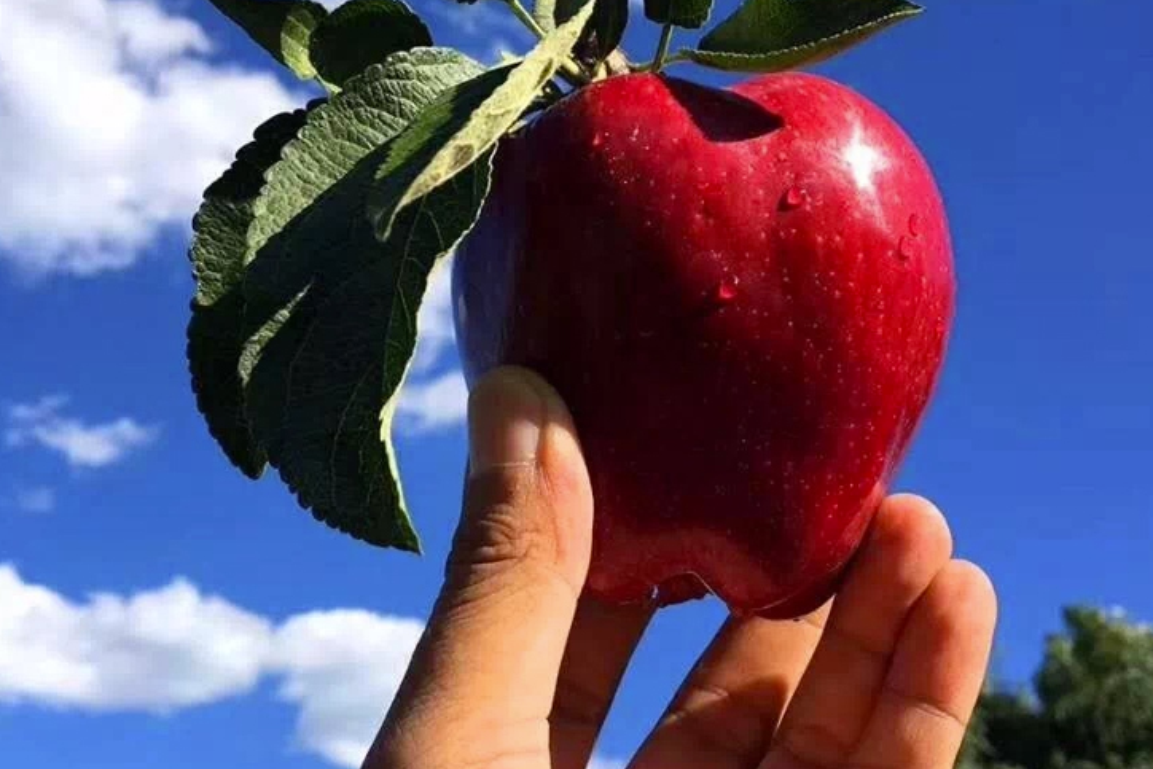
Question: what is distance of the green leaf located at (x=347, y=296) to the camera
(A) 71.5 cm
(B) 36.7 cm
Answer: B

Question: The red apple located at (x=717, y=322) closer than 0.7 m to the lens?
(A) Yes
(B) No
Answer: A

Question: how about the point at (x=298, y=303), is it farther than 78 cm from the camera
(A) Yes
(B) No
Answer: B

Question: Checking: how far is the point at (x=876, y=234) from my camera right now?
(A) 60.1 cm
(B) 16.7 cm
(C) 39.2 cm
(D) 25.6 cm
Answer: C

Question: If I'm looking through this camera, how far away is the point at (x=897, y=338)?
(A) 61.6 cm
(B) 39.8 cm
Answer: B

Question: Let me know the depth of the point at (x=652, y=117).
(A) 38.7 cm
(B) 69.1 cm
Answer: A

